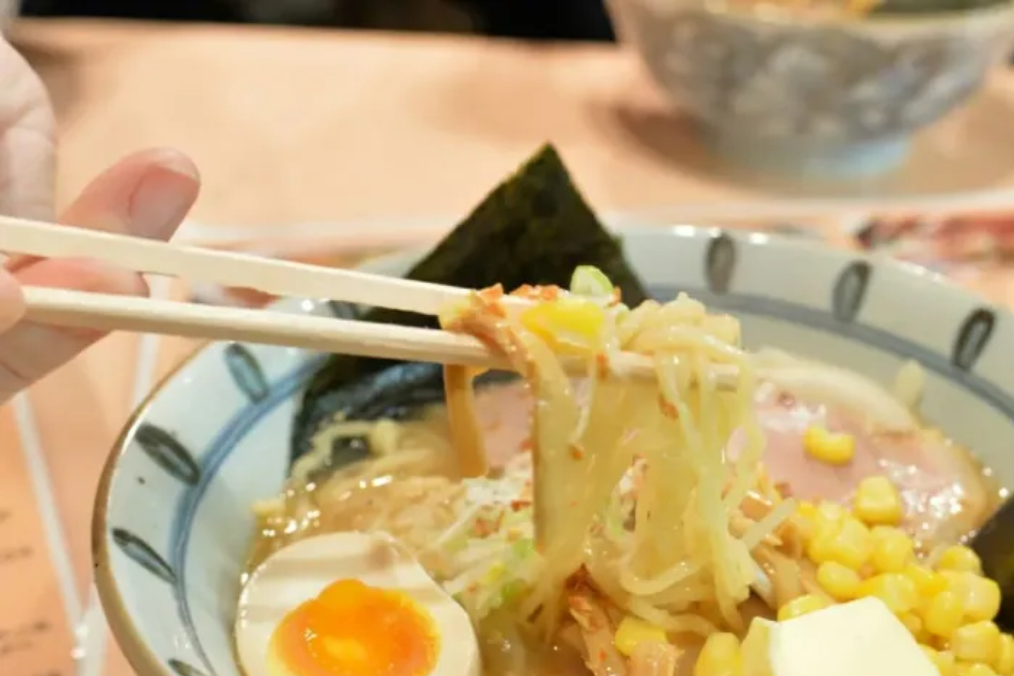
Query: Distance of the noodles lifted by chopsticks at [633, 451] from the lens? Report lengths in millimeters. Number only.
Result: 330
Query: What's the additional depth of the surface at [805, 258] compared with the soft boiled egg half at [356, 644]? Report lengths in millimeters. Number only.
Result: 68
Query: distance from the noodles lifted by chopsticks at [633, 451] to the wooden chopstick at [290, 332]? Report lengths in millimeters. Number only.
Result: 70
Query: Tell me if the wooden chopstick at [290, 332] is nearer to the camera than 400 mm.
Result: Yes.
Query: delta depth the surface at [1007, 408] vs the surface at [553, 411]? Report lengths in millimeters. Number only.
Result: 63
